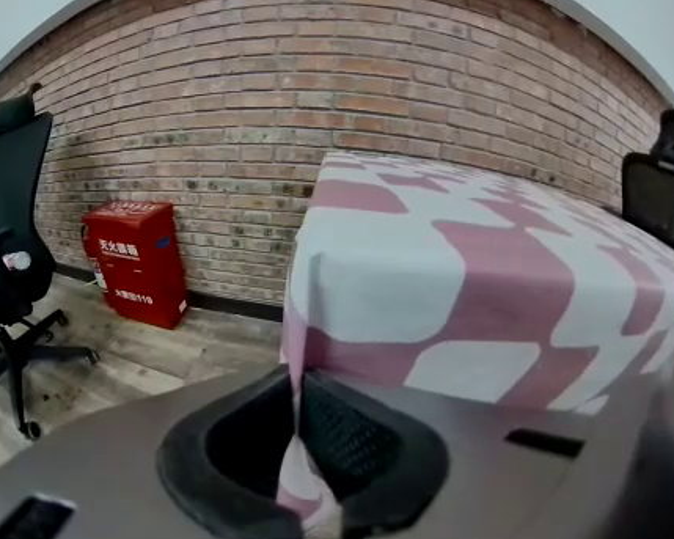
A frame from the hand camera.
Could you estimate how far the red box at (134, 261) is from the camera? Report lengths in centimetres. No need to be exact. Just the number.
71
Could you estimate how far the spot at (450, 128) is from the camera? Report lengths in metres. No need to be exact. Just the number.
0.70
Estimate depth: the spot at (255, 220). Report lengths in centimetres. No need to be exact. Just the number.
85
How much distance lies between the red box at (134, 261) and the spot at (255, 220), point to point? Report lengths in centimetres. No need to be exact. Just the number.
51
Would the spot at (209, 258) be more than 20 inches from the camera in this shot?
Yes.
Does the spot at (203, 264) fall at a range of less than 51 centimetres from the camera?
No.
